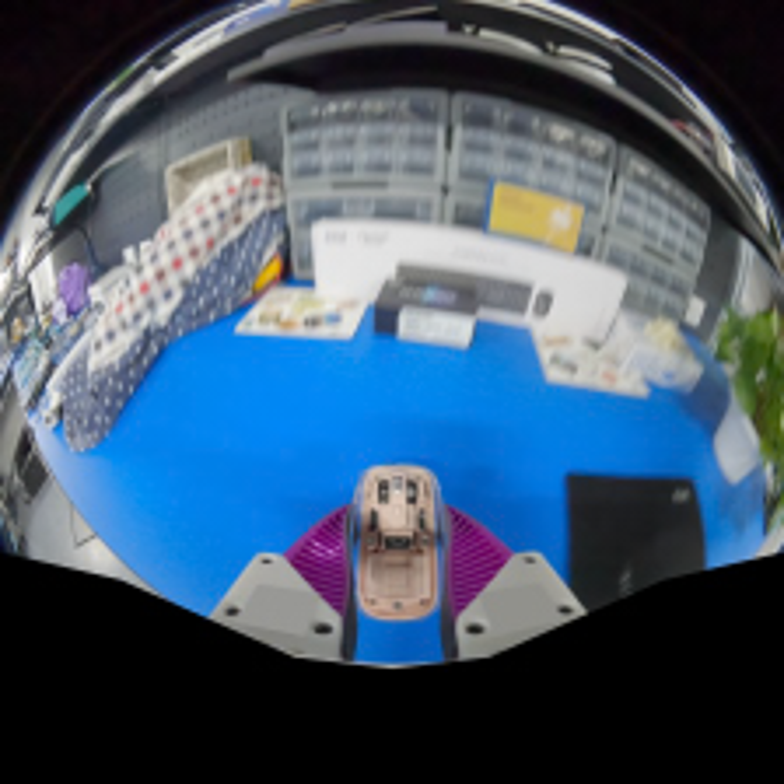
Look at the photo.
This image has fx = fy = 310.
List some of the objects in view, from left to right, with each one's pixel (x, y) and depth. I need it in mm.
1. checkered fabric: [204, 260]; 427 mm
2. small black box: [404, 292]; 442 mm
3. yellow card: [554, 222]; 353 mm

